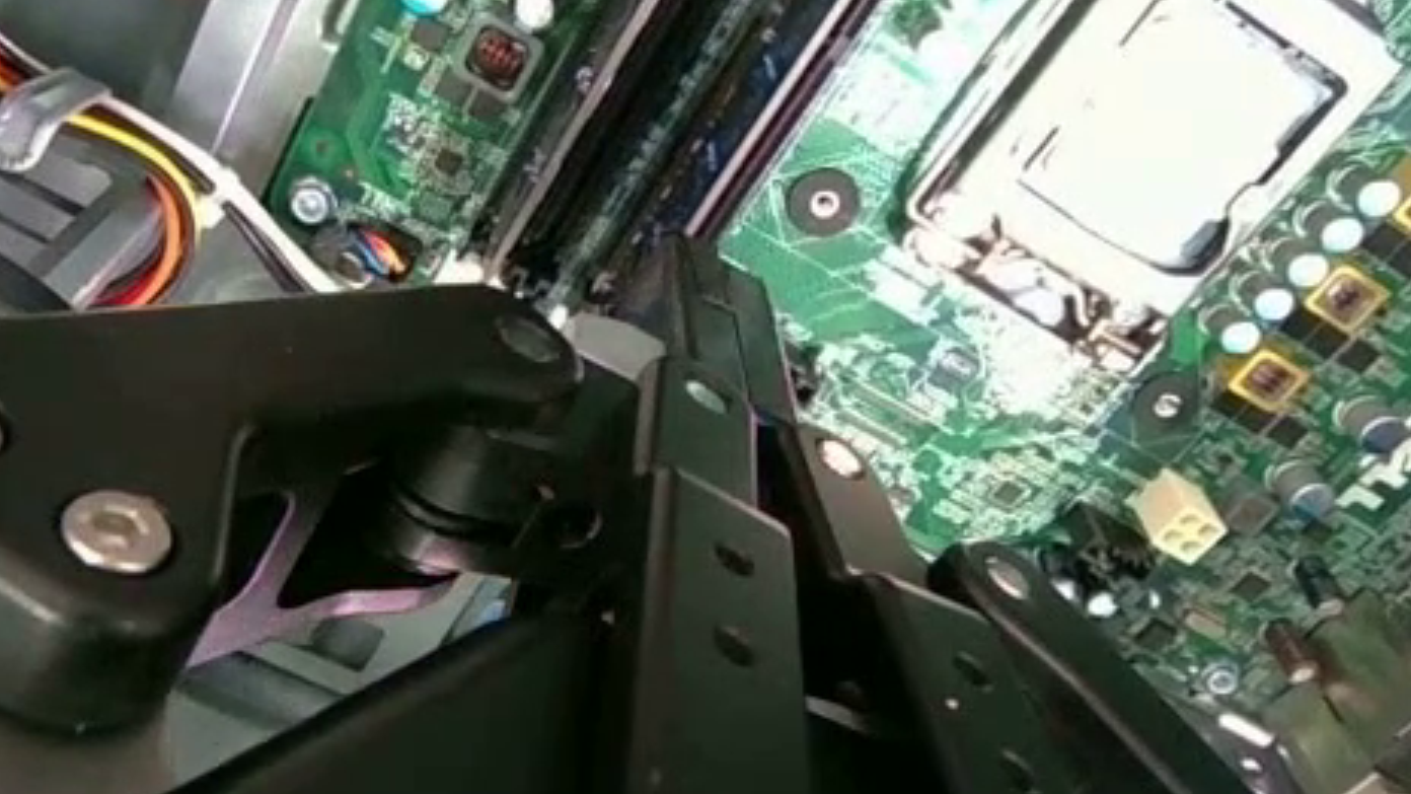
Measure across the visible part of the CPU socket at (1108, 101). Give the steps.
True size ≈ 5.2 cm
Endpoints: (1009, 35), (1270, 209)
Size in the image = √((1270 - 1009)² + (209 - 35)²) = 314 px
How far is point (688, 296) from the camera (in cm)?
15.0
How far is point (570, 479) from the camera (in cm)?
11.2
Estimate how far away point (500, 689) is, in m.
0.079
